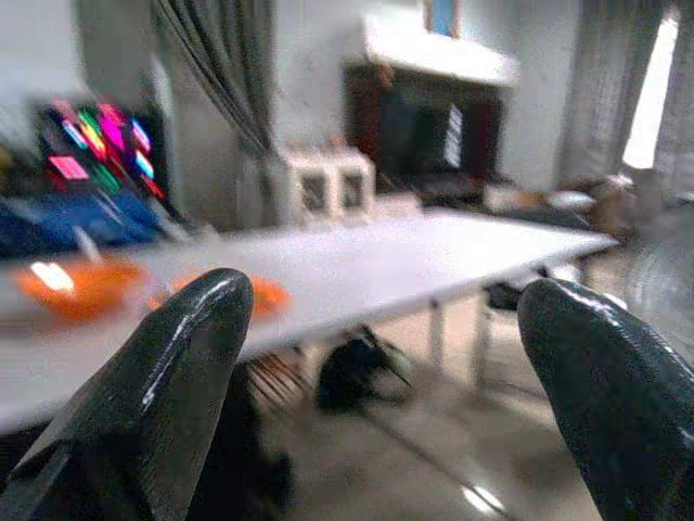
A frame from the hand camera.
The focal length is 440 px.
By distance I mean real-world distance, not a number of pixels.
The direct distance between the spot at pixel x=101, y=272 and the spot at pixel x=637, y=289 works out to forty-seven inches.
Looking through the camera, the spot at pixel x=101, y=272 is about thirty inches away.
The straight-line distance between the spot at pixel x=228, y=337 and the spot at pixel x=576, y=345 is three inches.
In this image, the spot at pixel x=282, y=305 is behind the spot at pixel x=228, y=337 by roughly twenty-five inches.
Measured from the camera, the closer of the spot at pixel x=626, y=292 and the spot at pixel x=576, y=345 is the spot at pixel x=576, y=345.
Depth comparison of the spot at pixel x=637, y=289 and the spot at pixel x=60, y=271: the farther is the spot at pixel x=637, y=289.
